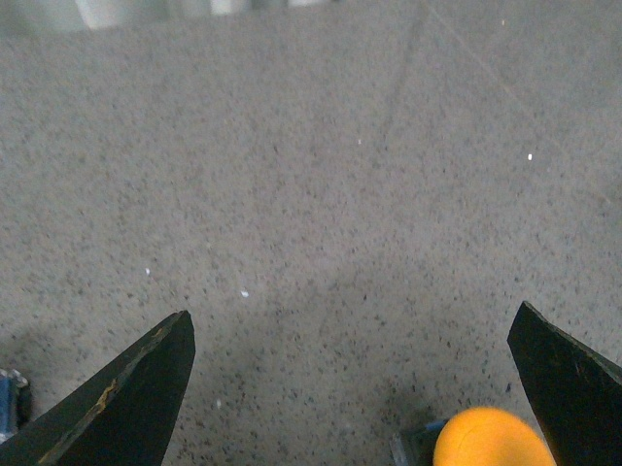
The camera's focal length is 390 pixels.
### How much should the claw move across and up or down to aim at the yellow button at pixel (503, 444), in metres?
0.051 right, then 0.046 down

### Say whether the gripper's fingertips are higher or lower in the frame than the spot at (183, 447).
higher

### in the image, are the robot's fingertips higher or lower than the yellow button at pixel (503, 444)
higher

